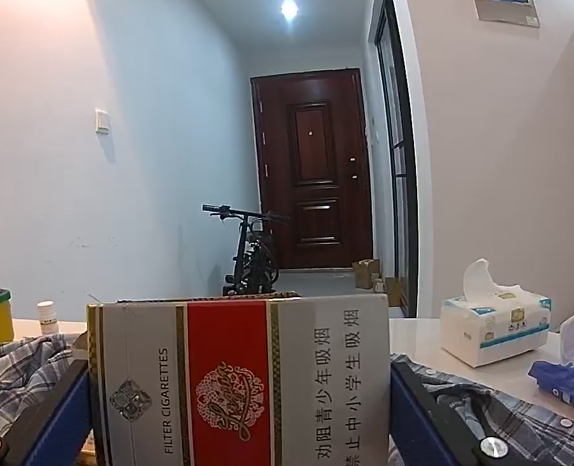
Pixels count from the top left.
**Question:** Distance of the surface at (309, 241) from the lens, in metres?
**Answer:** Approximately 4.261 metres.

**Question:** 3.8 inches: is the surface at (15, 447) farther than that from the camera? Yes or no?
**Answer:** No.

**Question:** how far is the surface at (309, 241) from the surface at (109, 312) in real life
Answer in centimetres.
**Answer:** Approximately 417.3 centimetres.

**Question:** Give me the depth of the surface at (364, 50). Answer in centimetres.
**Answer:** Approximately 355.6 centimetres.

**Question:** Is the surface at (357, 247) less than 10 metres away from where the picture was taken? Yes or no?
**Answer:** Yes.

